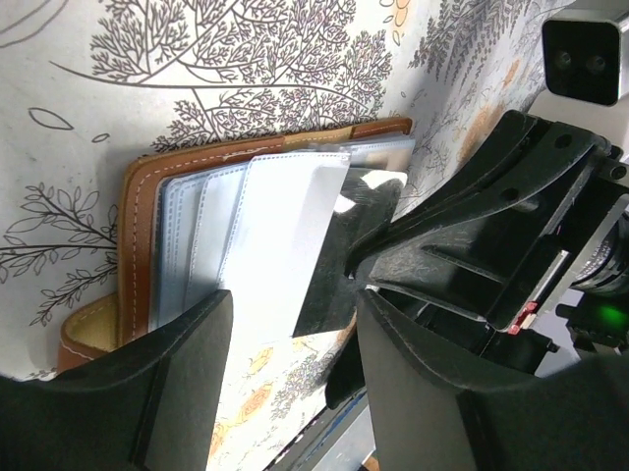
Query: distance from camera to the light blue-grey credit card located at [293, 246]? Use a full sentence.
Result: The photo places the light blue-grey credit card located at [293, 246] at a depth of 16.1 cm.
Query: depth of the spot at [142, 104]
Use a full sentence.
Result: The spot at [142, 104] has a depth from the camera of 9.6 cm.
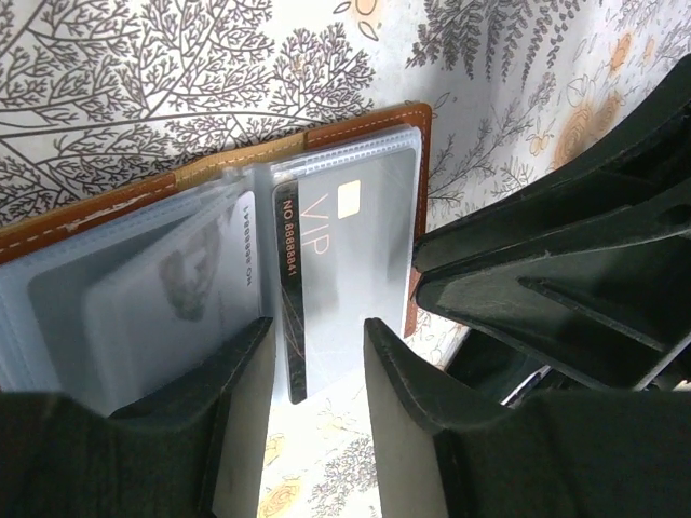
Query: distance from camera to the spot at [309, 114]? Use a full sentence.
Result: The photo places the spot at [309, 114] at a depth of 13.7 cm.
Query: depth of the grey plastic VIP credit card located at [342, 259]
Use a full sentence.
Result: The grey plastic VIP credit card located at [342, 259] has a depth from the camera of 15.3 cm.
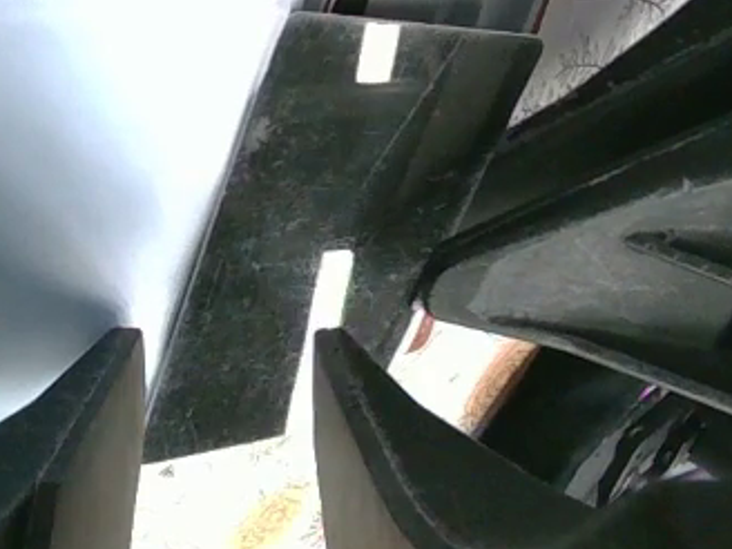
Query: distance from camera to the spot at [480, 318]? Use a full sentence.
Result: The photo places the spot at [480, 318] at a depth of 17.7 cm.
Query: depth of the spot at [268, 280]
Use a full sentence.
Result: The spot at [268, 280] has a depth from the camera of 15.6 cm.
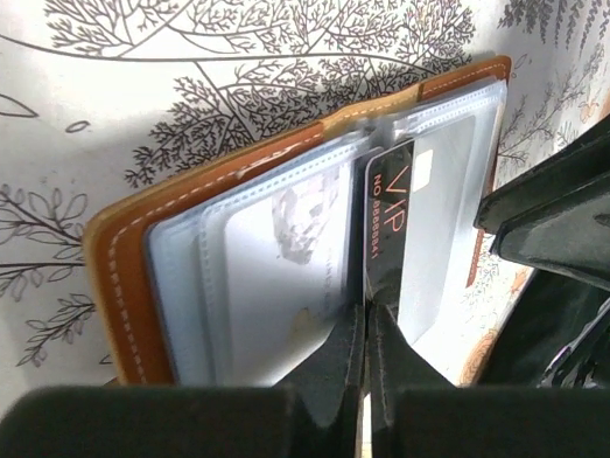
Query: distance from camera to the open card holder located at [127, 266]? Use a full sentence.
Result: The photo places the open card holder located at [127, 266] at a depth of 10.3 cm.
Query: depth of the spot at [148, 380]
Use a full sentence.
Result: The spot at [148, 380] has a depth from the camera of 11.5 cm.
